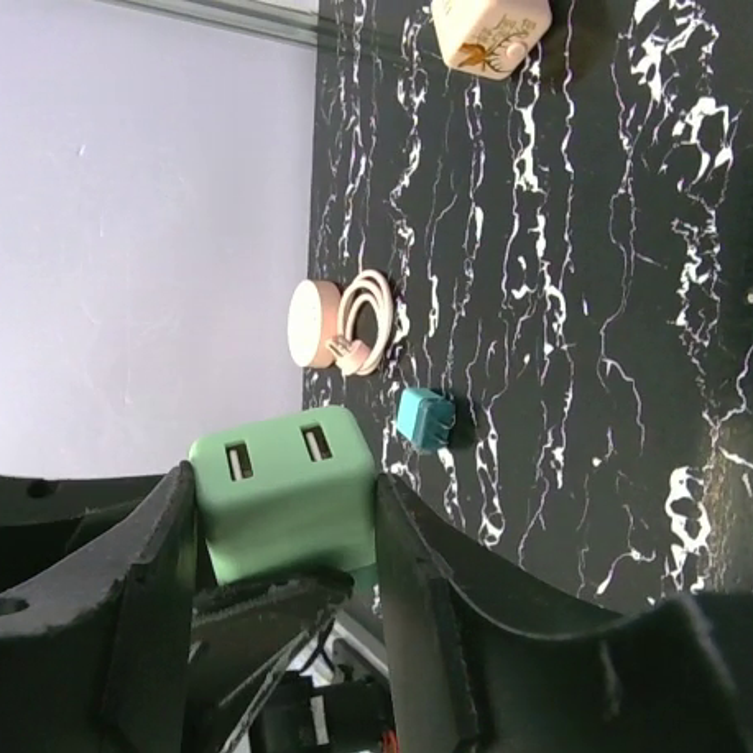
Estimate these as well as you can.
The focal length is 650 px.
**Question:** In terms of distance to the camera, which is greater: the plug at pixel 351,354 or the teal cube-like block at pixel 285,497?
(a) the teal cube-like block
(b) the plug
**Answer:** b

**Question:** Do you know how wide the teal cube-like block at pixel 285,497 is?
(a) 38 mm
(b) 19 mm
**Answer:** a

